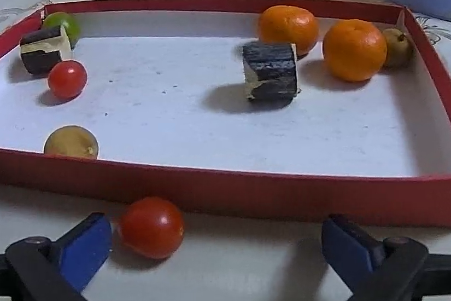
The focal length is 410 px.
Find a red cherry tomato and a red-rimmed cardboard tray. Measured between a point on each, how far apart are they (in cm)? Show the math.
Red cherry tomato: pixel (150, 226), depth ~ 15.7 cm
Red-rimmed cardboard tray: pixel (390, 149), depth ~ 20.8 cm
Gap across the image ~ 12.4 cm
Depth gap = 20.8 - 15.7 = 5.1 cm
Distance = sqrt(gap across the image**2 + depth gap**2) = sqrt(12.4**2 + 5.1**2) = 13.4 cm
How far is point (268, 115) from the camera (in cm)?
24.0
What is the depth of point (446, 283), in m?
0.081
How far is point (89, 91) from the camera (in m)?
0.280
